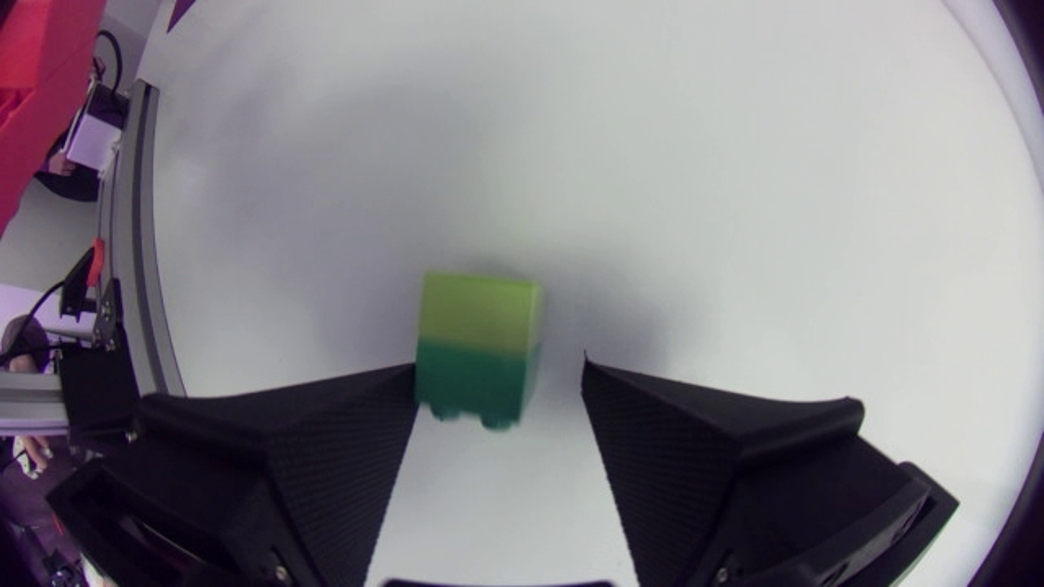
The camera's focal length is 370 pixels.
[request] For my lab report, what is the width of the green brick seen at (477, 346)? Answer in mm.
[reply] 34
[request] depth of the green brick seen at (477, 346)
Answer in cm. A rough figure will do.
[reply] 10
